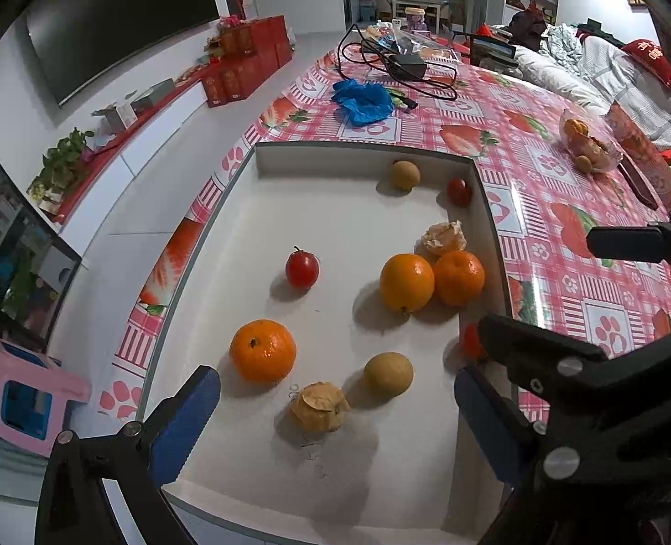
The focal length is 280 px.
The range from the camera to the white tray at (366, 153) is 23.9 cm.
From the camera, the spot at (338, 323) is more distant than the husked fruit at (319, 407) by 5.2 cm.
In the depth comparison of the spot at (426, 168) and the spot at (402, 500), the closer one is the spot at (402, 500).
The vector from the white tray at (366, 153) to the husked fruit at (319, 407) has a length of 21.1 cm.
